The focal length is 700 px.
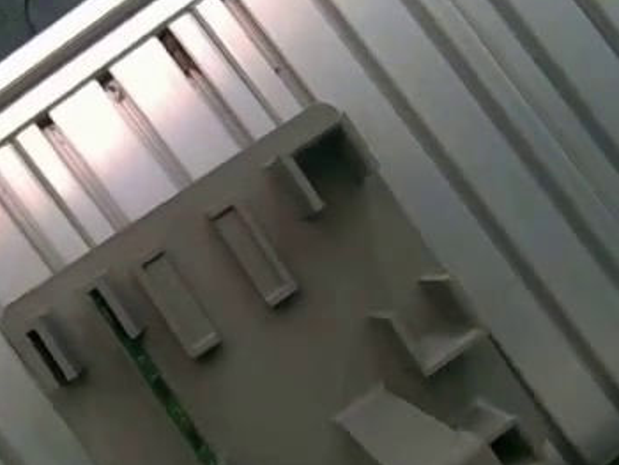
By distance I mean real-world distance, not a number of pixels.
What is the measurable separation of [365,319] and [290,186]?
0.267ft

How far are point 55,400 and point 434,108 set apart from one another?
0.828 ft

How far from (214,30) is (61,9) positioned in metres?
0.914

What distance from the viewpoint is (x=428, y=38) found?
39.4 centimetres

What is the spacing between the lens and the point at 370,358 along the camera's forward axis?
0.371 meters

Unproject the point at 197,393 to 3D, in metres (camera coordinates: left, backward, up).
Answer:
(0.058, -0.356, -0.083)

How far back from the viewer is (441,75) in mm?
392

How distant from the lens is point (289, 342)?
1.196ft

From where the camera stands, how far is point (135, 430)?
349 mm

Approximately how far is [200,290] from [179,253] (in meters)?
0.022

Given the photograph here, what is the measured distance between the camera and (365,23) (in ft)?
1.270

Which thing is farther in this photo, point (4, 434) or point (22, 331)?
point (4, 434)

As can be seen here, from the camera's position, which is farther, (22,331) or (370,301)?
(370,301)

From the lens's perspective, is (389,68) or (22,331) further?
(389,68)

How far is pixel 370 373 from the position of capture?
1.216ft

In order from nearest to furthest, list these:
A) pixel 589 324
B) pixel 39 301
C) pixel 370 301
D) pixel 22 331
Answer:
pixel 22 331 → pixel 39 301 → pixel 370 301 → pixel 589 324

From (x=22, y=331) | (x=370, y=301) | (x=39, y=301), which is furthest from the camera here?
(x=370, y=301)

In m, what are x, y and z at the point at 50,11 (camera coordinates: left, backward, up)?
(0.443, -1.160, 0.380)

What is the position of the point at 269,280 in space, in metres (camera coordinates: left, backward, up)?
(0.021, -0.355, -0.024)

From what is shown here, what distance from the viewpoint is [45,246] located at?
355 millimetres

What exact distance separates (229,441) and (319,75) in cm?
19.9

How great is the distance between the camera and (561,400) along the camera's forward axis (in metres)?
0.393

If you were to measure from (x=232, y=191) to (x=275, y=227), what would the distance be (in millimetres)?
29
